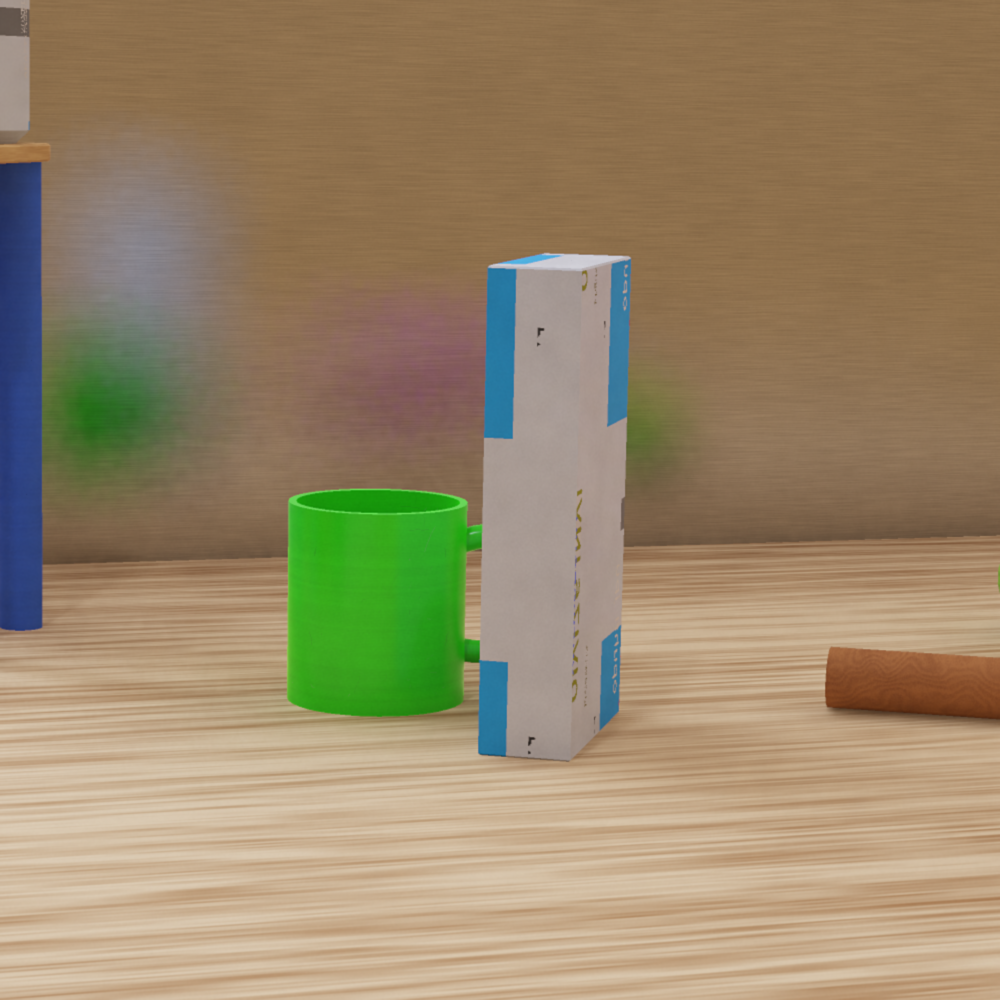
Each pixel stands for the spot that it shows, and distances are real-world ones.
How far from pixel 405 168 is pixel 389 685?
45.2 cm

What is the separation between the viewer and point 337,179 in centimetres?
150.6

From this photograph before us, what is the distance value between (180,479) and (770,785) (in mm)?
546

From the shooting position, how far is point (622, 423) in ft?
3.715

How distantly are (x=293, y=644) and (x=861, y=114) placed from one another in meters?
0.586

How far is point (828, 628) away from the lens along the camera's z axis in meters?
1.353

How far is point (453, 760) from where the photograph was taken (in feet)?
3.511

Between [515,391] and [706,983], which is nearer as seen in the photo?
[706,983]

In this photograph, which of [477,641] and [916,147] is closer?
[477,641]

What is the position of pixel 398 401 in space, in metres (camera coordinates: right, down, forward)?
(-0.055, -0.053, 1.533)

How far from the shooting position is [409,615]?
1.139m

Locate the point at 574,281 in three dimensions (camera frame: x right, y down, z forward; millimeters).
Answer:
(27, -80, 1046)

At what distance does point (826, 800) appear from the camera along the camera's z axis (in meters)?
1.021

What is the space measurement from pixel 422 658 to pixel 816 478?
1.708 ft

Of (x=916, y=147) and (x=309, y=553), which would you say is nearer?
(x=309, y=553)

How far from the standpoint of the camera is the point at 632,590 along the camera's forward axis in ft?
4.745

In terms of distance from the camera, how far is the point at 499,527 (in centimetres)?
106.5

